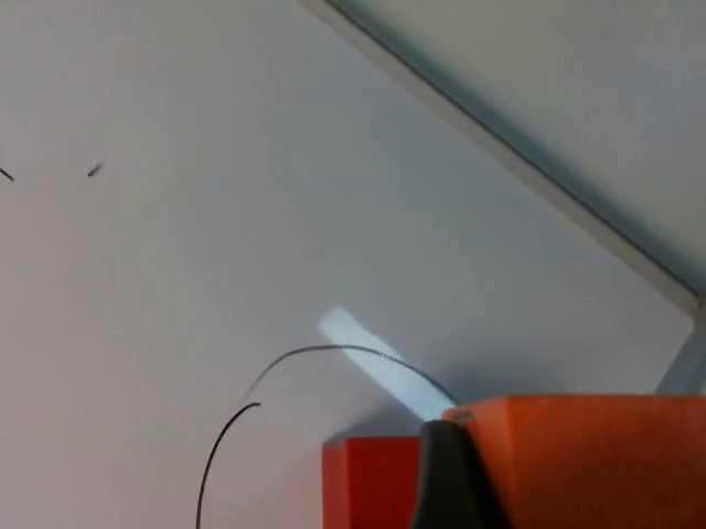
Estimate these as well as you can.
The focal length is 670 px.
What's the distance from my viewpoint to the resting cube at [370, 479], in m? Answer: From the lens, the resting cube at [370, 479] is about 0.223 m away.
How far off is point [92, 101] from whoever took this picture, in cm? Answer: Seen from the camera, point [92, 101] lies at a depth of 31.5 cm.
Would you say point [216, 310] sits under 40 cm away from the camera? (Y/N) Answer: Y
